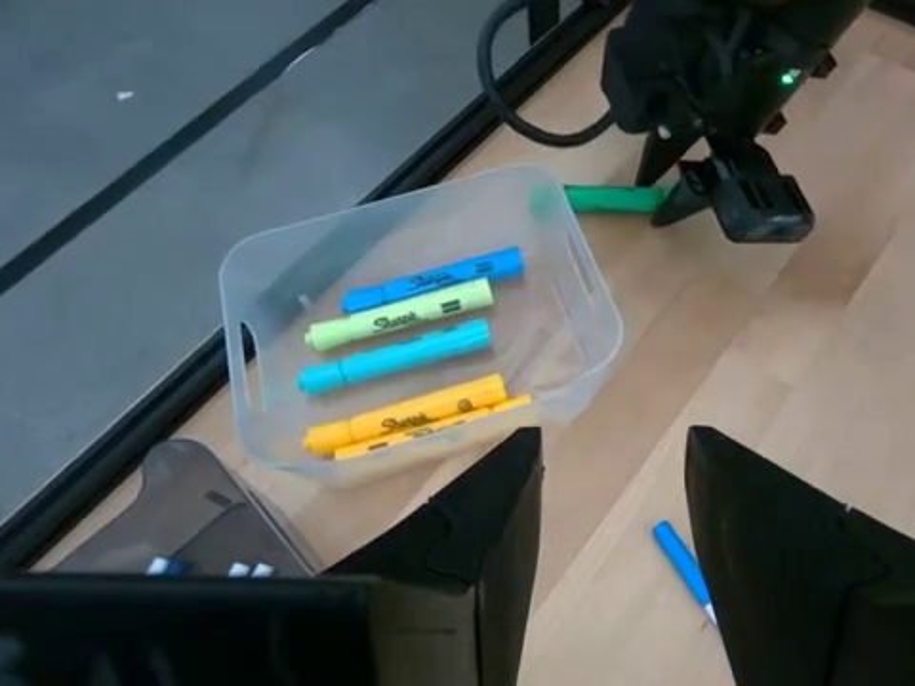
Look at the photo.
The distance from the fingertips to the blue marker at [498, 265] is 12.1 in.
